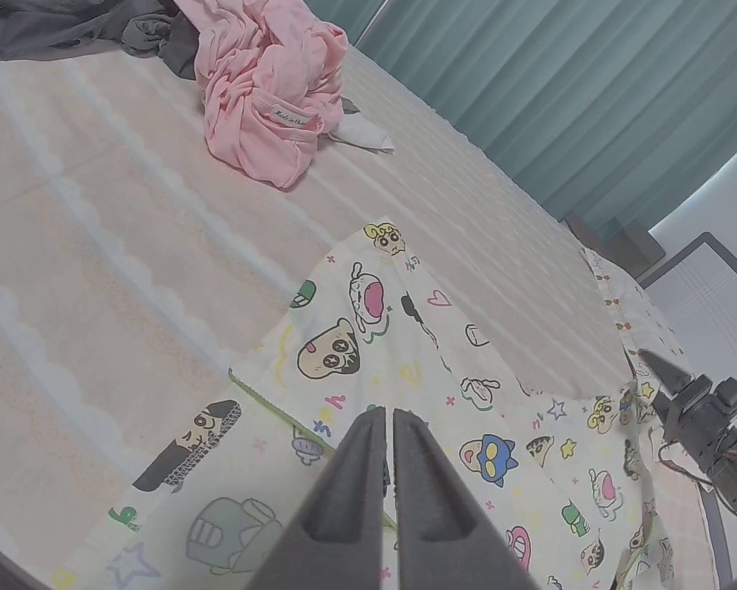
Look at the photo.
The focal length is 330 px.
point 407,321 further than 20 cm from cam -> Yes
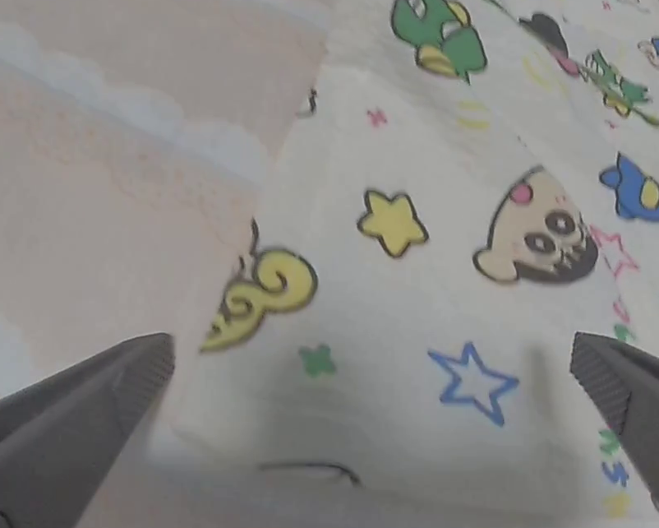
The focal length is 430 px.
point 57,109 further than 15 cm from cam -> No
